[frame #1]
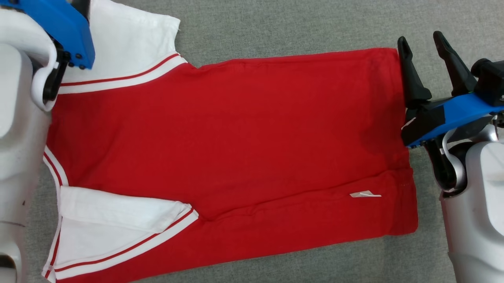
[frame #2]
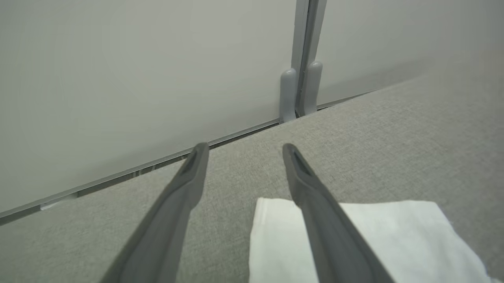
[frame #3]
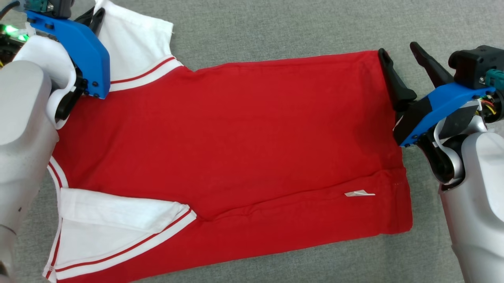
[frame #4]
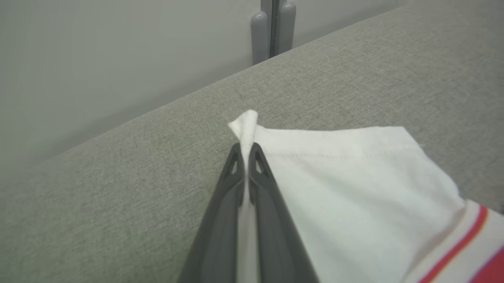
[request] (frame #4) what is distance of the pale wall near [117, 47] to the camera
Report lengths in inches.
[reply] Roughly 12.9 inches.
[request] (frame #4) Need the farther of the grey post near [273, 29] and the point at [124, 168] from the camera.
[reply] The grey post near [273, 29].
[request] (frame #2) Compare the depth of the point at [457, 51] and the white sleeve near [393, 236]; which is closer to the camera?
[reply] The white sleeve near [393, 236].
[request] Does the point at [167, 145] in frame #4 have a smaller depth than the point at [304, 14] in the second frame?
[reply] Yes.
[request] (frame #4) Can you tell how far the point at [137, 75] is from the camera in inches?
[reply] Roughly 15.2 inches.
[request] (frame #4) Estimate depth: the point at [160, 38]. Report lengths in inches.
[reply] Roughly 13.5 inches.
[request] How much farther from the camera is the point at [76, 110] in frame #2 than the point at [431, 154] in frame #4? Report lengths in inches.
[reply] 9.9 inches.
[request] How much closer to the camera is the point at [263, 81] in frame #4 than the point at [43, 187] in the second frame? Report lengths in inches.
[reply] 12.4 inches.
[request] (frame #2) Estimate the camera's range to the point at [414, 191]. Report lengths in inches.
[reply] Roughly 5.3 inches.
